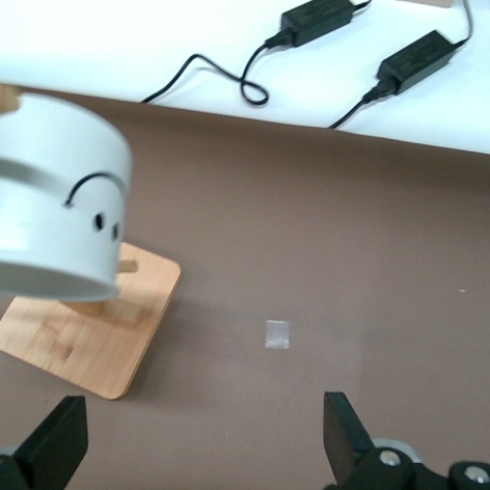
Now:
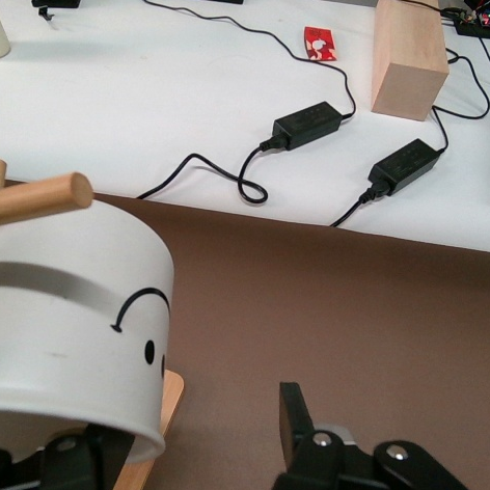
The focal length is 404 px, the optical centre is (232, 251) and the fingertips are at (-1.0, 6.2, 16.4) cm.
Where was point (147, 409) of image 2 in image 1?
[97, 263]
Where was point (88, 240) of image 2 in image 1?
[43, 135]
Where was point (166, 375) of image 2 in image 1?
[165, 262]
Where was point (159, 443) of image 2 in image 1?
[109, 288]
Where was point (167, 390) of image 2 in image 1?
[166, 274]
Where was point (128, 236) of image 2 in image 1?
[77, 131]
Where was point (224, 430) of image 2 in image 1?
[215, 309]
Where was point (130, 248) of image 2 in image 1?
[79, 141]
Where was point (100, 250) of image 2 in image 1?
[52, 144]
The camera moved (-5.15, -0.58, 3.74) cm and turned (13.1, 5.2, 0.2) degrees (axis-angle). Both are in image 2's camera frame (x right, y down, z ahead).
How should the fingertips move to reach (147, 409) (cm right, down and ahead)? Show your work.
Same point in image 1: (97, 263)
Lens distortion: small
Corrected for the turn = (97, 263) rotated by (-13.1, -5.2, -0.2) degrees = (49, 361)
Parallax in x = 49 − 147 = -98 px
Pixels from centre = 49 − 232 = -183 px
Depth = (focal length × move right − pixels from centre × move ahead) ÷ parallax = (404 × (-5.15) − (-183) × 3.74) ÷ (-98) = (-2080.6 − (-684.42)) ÷ (-98) = -1396.18 ÷ (-98) = 14.2 cm
Right of the camera = (x − centre x) × depth ÷ focal length = (147 − 232) × 14.2 ÷ 404 = -3.0 cm
Down from the camera = (y − centre y) × depth ÷ focal length = (409 − 251) × 14.2 ÷ 404 = 5.6 cm
Offset = (right, down, depth) − fingertips = (-3.0, 5.6, 14.2) − (-1.0, 6.2, 16.4) = (-2.0, -0.6, -2.2) cm
Between the fingers? yes
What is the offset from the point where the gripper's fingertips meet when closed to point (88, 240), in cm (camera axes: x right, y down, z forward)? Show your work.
Same point in image 1: (43, 135)
Lens distortion: small
Corrected for the turn = (43, 135) rotated by (-13.1, -5.2, -0.2) degrees = (4, 228)
Parallax in x = 4 − 88 = -84 px
Pixels from centre = 4 − 232 = -228 px
Depth = (focal length × move right − pixels from centre × move ahead) ÷ parallax = (404 × (-5.15) − (-228) × 3.74) ÷ (-84) = (-2080.6 − (-852.72)) ÷ (-84) = -1227.88 ÷ (-84) = 14.6 cm
Right of the camera = (x − centre x) × depth ÷ focal length = (88 − 232) × 14.6 ÷ 404 = -5.2 cm
Down from the camera = (y − centre y) × depth ÷ focal length = (240 − 251) × 14.6 ÷ 404 = -0.4 cm
Offset = (right, down, depth) − fingertips = (-5.2, -0.4, 14.6) − (-1.0, 6.2, 16.4) = (-4.2, -6.6, -1.8) cm
Between the fingers? no
